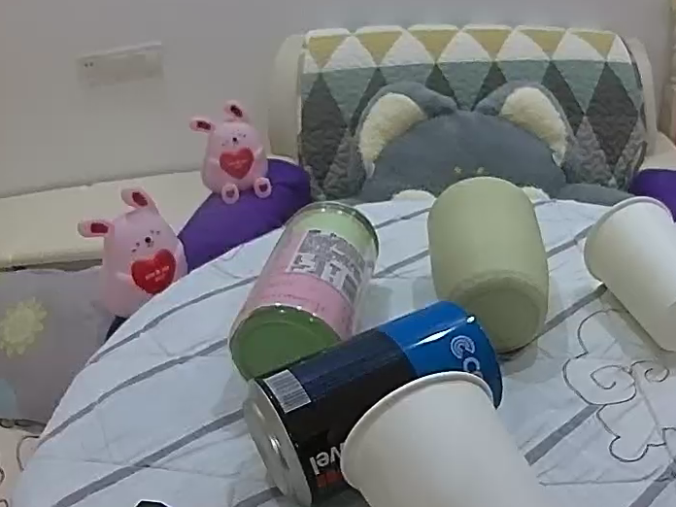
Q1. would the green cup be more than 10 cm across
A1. No.

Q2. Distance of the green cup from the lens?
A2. 35.4 cm.

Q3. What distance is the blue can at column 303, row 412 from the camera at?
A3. 24.2 cm.

